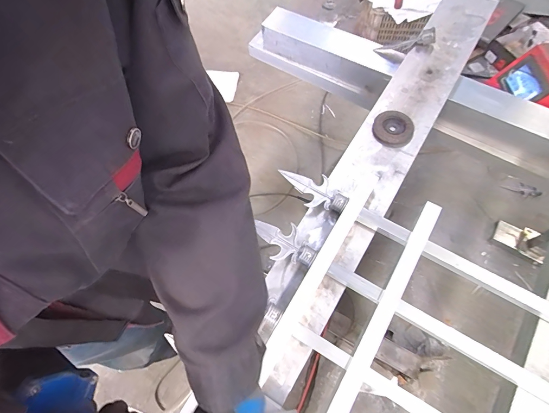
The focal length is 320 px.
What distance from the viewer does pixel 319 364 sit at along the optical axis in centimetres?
114.3

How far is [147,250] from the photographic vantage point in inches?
14.17

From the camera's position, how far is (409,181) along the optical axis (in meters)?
1.36

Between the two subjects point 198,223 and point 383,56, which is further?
point 383,56

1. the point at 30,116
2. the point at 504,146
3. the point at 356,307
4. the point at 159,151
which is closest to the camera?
the point at 30,116

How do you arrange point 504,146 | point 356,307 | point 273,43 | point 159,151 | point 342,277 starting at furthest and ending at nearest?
point 356,307 > point 273,43 > point 504,146 > point 342,277 > point 159,151

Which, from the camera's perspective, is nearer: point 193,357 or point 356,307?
point 193,357

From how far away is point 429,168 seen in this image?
1.35m

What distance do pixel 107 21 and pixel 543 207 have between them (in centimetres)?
155.7

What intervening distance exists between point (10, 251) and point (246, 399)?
10.79 inches

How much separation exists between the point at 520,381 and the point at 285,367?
15.73 inches

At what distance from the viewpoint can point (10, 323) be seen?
0.694ft

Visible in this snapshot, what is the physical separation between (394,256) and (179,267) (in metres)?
1.05

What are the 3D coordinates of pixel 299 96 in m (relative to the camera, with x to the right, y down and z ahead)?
(0.122, -0.532, 1.536)

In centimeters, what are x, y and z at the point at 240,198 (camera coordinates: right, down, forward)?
(-3.8, -0.9, 35.2)

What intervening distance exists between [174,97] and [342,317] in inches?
41.43

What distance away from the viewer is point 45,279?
21.7cm

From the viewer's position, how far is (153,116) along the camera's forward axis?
10.69 inches

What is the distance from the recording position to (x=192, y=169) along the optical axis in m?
0.33

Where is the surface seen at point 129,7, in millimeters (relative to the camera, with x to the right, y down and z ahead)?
(-99, -136, 218)

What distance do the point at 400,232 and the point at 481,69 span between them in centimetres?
122.9

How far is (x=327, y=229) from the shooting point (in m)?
0.70

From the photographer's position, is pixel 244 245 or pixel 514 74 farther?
pixel 514 74
